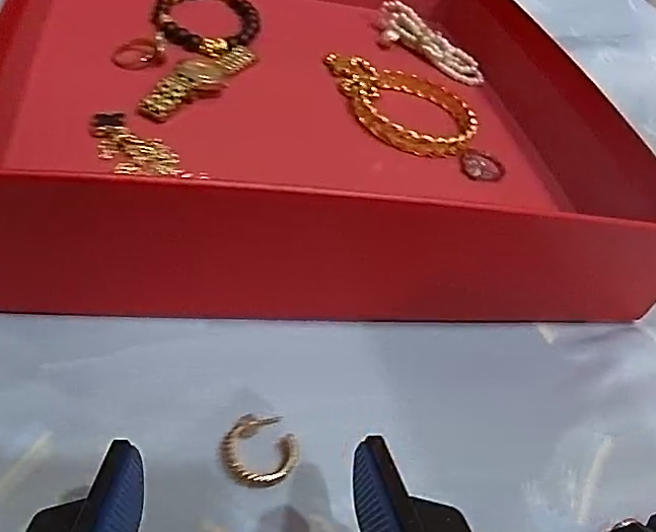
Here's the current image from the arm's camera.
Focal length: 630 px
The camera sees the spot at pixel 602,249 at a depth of 7.3 inches.
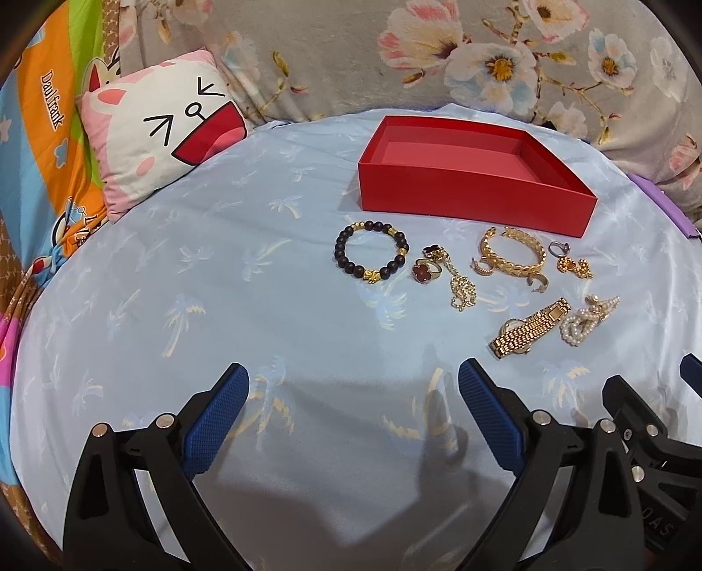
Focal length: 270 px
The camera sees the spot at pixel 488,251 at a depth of 7.5 inches.
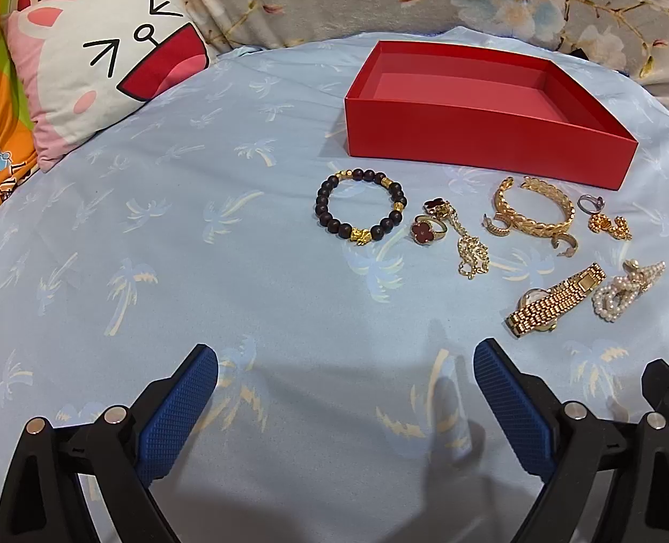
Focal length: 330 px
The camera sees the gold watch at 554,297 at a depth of 5.5 inches.
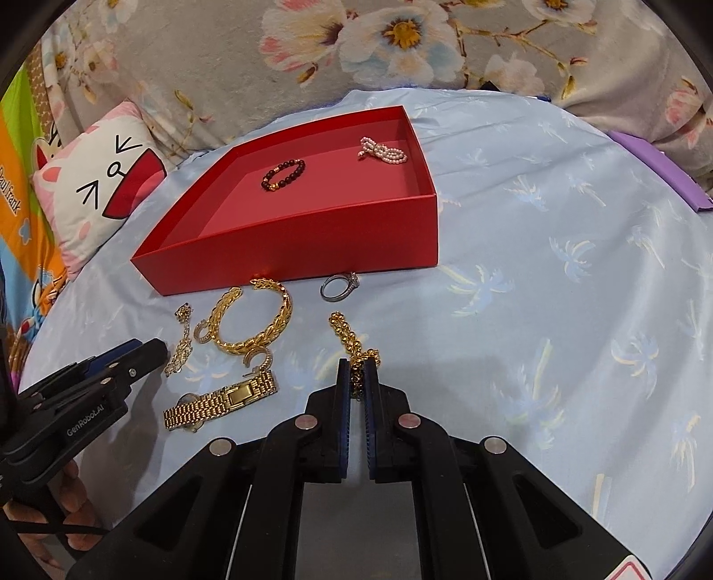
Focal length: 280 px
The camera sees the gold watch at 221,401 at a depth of 5.2 inches.
